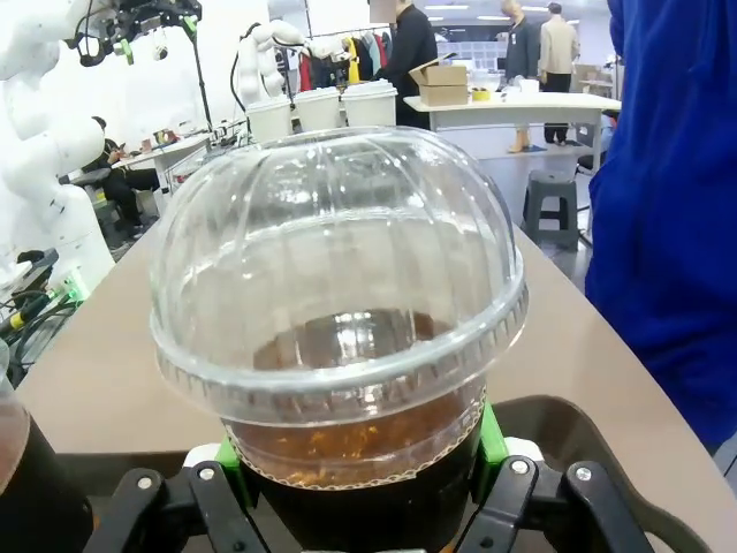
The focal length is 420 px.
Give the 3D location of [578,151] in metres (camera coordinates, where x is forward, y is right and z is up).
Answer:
(4.123, 2.353, 1.532)

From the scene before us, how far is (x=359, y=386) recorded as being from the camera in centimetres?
7.7

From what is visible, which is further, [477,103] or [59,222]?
[477,103]

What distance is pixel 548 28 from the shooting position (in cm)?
385.9

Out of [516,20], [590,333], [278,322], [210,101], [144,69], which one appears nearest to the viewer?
[278,322]

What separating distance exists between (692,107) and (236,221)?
0.37 metres

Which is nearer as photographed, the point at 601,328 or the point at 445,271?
the point at 445,271

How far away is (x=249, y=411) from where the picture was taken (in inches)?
3.16

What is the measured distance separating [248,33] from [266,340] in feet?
8.44

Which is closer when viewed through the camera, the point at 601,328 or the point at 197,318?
the point at 197,318

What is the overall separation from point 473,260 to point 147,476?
97 mm

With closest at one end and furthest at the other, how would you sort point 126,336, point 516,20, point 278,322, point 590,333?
point 278,322
point 590,333
point 126,336
point 516,20

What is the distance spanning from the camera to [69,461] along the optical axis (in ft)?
0.70

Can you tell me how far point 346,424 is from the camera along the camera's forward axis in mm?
82

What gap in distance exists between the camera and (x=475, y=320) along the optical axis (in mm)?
85

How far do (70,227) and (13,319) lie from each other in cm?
24.3

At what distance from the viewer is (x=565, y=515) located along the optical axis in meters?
0.08

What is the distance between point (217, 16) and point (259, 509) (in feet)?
11.14

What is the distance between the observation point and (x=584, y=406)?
0.25 metres

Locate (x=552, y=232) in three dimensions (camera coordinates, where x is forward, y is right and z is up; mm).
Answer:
(2243, 1055, 320)

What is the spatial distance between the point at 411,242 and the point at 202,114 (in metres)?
2.79

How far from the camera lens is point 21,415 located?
0.409ft

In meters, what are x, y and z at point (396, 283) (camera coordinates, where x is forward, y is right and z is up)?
(0.085, 0.005, 0.001)
